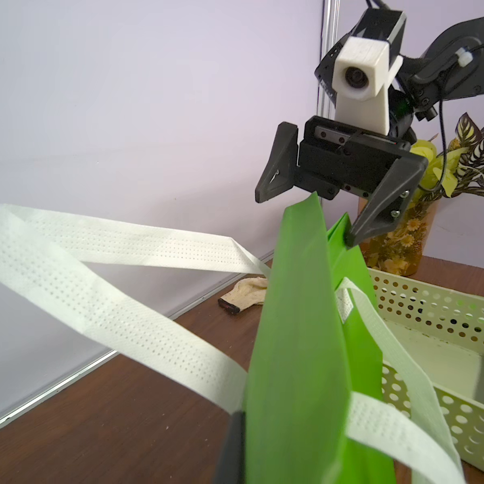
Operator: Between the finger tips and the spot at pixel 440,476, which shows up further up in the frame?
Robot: the finger tips
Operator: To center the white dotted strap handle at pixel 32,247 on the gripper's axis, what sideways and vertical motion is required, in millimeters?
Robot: 73 mm to the left, 49 mm up
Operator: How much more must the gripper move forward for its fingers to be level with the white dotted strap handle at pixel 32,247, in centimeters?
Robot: 2.5 cm
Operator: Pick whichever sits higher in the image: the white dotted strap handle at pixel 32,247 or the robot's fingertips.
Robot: the white dotted strap handle at pixel 32,247
